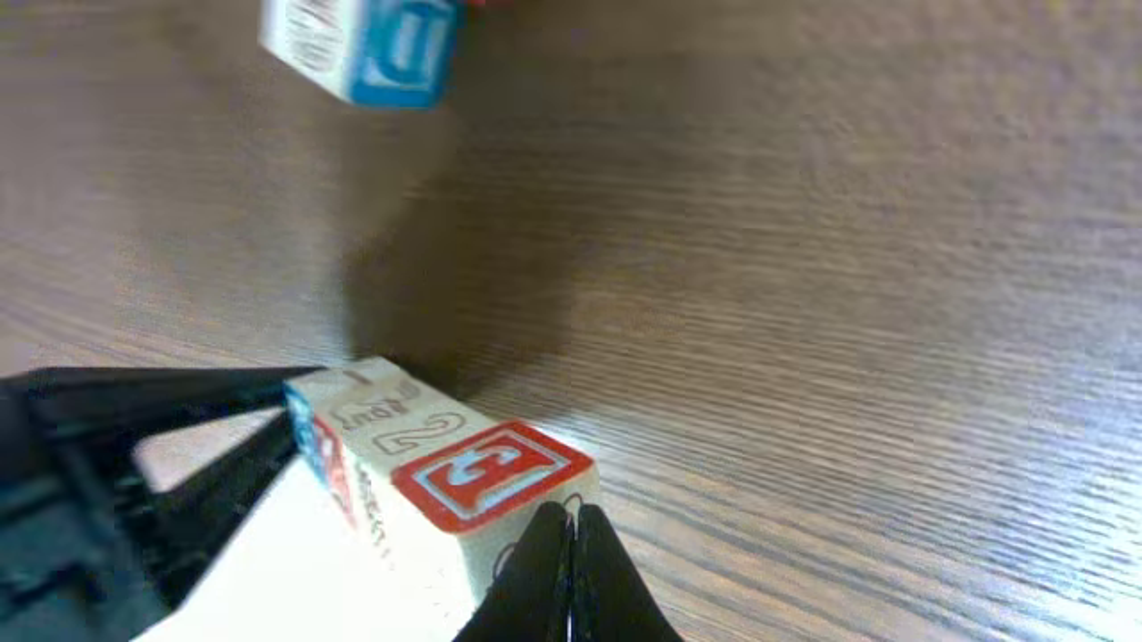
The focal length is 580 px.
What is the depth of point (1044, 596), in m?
0.116
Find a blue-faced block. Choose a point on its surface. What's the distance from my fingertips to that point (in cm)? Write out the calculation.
Where the fingertips would meet: at (564, 531), depth: about 9.5 cm
Blue-faced block: at (357, 43), depth: about 12.9 cm
Ahead = object depth - fingertip depth = 12.9 - 9.5 = 3.4 cm
Right of the fingertips: about -4.6 cm
Down from the fingertips: about -9.7 cm
Total distance = sqrt(ahead^2 + right^2 + down^2) = sqrt(3.4^2 + (-4.6)^2 + (-9.7)^2) = 11.3 cm
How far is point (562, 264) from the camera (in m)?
0.152
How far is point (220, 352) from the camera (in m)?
0.255
